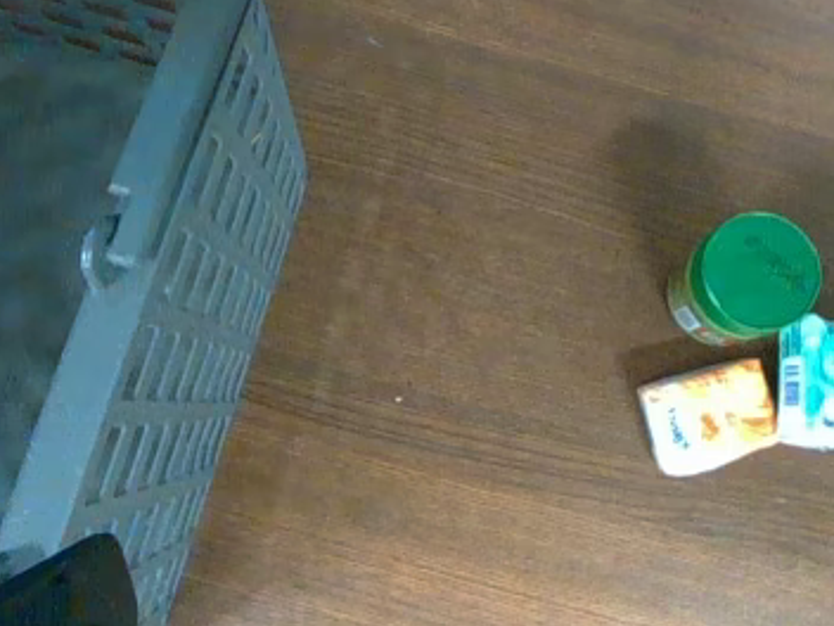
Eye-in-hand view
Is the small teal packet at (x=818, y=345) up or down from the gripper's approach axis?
Down
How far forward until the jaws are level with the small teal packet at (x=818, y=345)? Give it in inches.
13.0 in
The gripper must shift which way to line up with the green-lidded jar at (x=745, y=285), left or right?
Right
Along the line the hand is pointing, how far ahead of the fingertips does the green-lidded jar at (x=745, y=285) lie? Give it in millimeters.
311 mm
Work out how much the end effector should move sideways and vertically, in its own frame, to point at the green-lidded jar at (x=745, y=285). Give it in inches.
4.8 in right / 4.1 in down
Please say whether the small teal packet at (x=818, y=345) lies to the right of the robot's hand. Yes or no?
Yes
